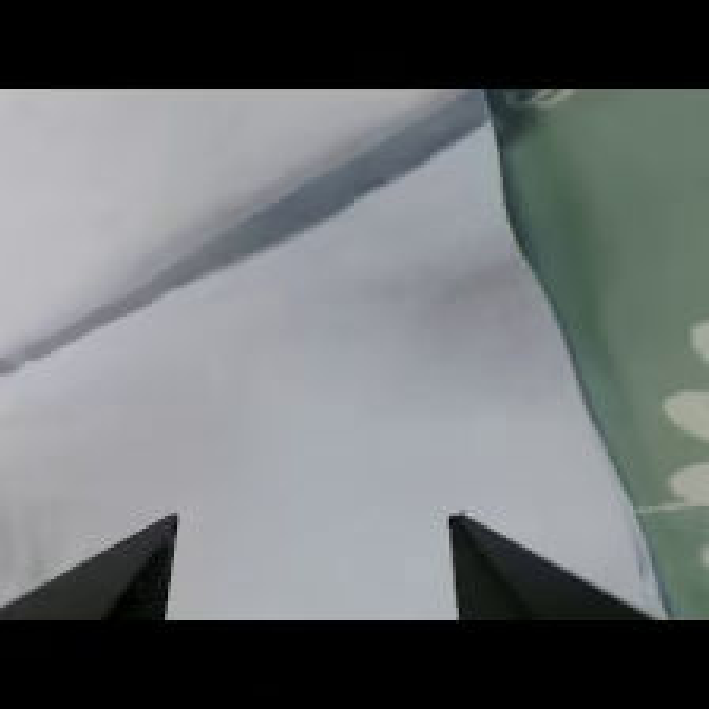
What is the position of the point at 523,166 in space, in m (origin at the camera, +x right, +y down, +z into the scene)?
(0.060, -0.063, 0.200)

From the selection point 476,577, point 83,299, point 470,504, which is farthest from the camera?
point 83,299

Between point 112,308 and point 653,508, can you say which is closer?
point 653,508

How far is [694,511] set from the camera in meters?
0.20

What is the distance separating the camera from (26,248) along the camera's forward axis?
1.128 ft

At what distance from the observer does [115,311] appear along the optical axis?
12.82 inches

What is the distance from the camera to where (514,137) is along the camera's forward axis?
0.654 ft

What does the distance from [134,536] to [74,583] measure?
0.03m

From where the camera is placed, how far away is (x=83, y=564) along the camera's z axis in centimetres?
15.9

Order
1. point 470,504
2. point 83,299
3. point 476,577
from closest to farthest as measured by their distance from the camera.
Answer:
point 476,577 → point 470,504 → point 83,299

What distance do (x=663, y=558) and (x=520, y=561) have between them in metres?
0.07

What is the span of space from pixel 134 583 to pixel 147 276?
17.8cm

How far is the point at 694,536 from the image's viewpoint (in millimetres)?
200

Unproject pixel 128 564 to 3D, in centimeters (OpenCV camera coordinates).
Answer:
(-3.9, 3.7, 15.8)

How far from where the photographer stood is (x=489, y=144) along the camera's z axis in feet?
0.67

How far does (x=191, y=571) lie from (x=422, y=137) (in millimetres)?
227

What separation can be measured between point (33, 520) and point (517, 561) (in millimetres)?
327

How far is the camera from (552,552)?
0.752 ft

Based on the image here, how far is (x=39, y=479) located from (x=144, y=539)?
25.1 cm

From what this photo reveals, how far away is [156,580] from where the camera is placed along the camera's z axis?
174 millimetres

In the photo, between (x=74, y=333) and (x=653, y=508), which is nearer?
(x=653, y=508)

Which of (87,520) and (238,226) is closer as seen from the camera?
(238,226)

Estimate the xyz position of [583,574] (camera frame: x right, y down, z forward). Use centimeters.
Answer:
(8.5, 5.6, 22.4)
